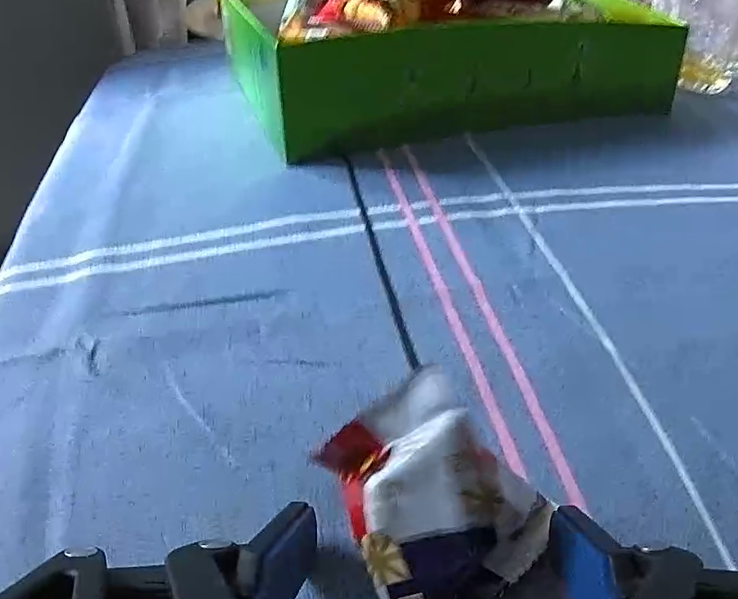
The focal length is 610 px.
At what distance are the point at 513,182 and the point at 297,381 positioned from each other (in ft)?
0.535

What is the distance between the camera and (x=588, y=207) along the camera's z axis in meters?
0.284

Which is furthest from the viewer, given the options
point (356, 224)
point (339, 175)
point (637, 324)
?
point (339, 175)

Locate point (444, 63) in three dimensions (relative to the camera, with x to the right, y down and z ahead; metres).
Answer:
(0.038, -0.128, 0.312)

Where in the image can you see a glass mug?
(716, 24)

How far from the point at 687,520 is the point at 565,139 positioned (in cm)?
24.8

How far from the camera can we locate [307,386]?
203 millimetres

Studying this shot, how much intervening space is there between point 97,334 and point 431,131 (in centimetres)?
20.9

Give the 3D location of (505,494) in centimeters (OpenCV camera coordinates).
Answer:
(3.1, 4.4, 13.2)

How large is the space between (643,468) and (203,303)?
17.2 centimetres

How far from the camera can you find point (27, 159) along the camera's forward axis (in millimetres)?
654

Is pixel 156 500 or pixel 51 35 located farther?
pixel 51 35

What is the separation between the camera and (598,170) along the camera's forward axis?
0.313m

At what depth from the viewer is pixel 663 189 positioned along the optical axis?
0.300 meters

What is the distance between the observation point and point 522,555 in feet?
0.429

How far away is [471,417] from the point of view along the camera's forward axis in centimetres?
19.0

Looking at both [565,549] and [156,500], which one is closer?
[565,549]

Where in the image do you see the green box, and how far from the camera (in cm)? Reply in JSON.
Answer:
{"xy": [479, 82], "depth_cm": 32.5}

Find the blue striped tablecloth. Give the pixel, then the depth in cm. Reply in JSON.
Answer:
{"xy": [234, 334], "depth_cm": 22.2}

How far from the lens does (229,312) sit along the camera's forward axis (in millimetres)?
232
